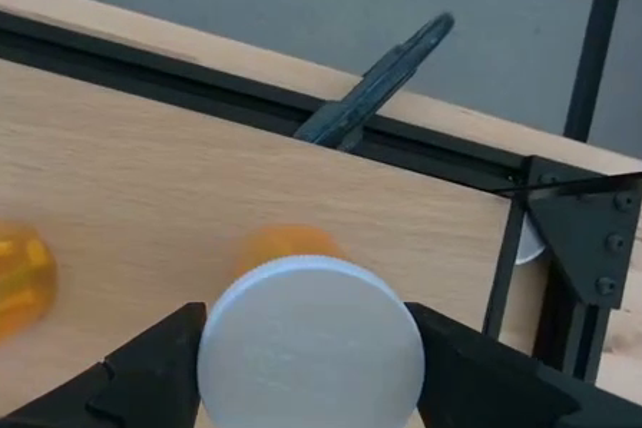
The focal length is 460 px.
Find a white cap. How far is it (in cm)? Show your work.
Pixel: (311, 354)
Endpoints: (198, 363), (423, 363)
Span in the image = 423 − 198 = 225 px
Real span ≈ 4.4 cm
Depth = focal length × real span / span in the image = 460 × 4.4 / 225 = 9.0 cm
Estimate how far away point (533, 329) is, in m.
0.234
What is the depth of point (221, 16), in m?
1.025
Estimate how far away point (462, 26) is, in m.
1.128
